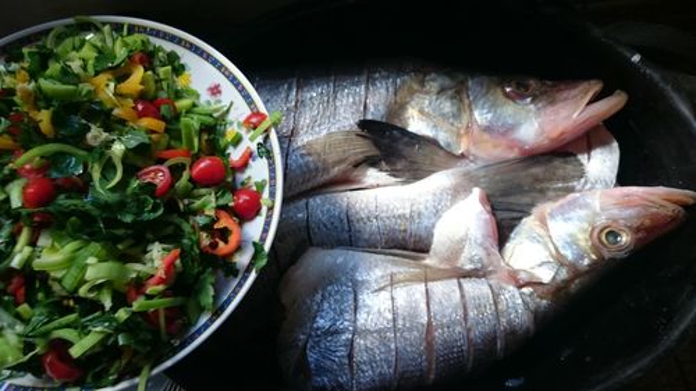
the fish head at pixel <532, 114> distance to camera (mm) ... 698
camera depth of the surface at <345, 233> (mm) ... 682
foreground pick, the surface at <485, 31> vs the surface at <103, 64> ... surface at <103, 64>
